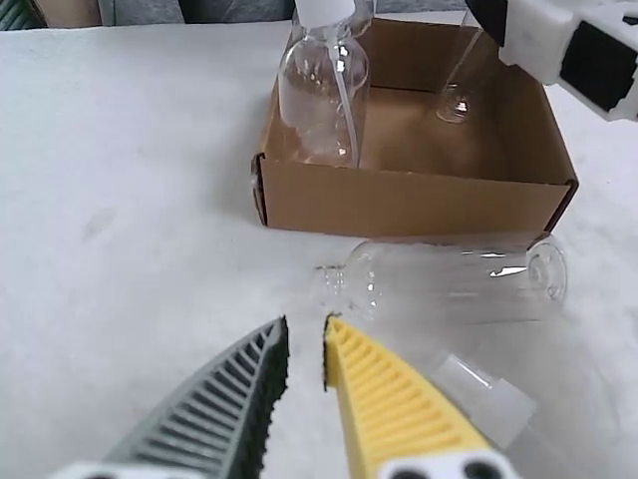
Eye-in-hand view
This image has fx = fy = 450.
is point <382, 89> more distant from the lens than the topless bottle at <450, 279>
yes
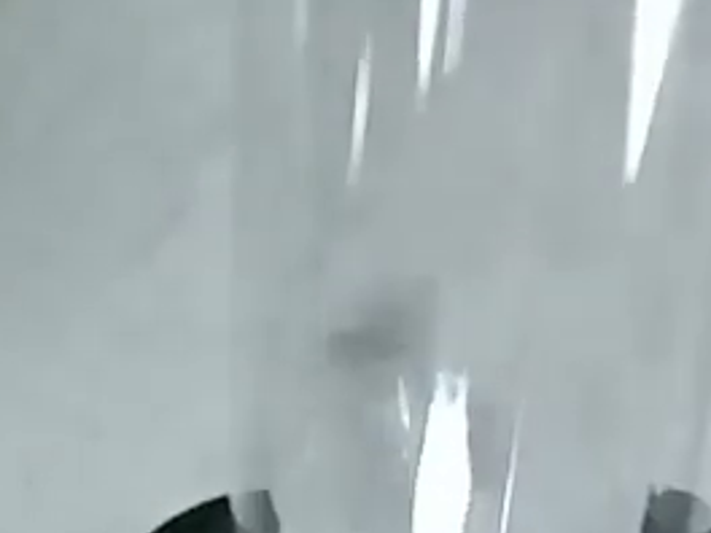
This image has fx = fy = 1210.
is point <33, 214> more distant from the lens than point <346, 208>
yes
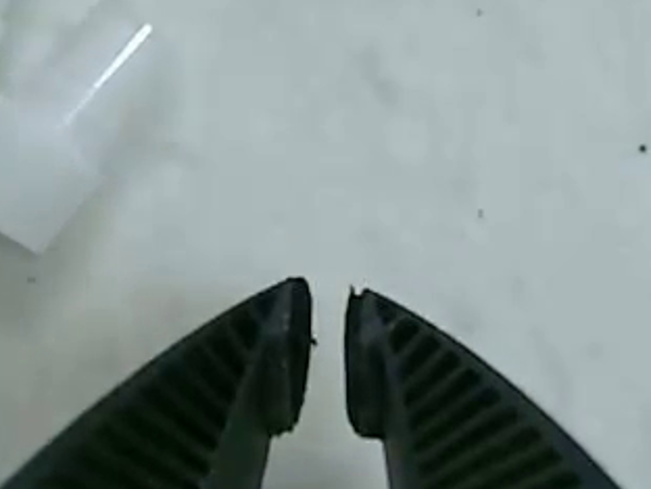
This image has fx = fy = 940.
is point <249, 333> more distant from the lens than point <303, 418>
no
